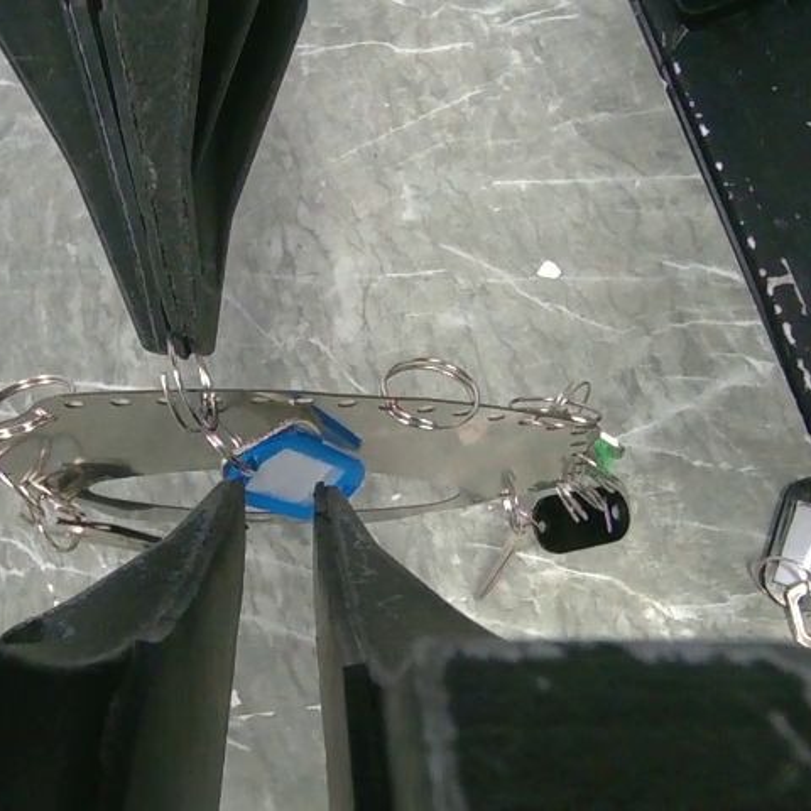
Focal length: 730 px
- In the camera image, which way should you not move to go from the blue key at (288, 473) toward the black tag at (565, 524), left or right? Return JSON.
- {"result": "left"}
- Suppose a tracker confused the two and placed the black tag at (565, 524) at the blue key at (288, 473)'s location. In the image, is its error toward the right or left? Return JSON.
- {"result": "left"}
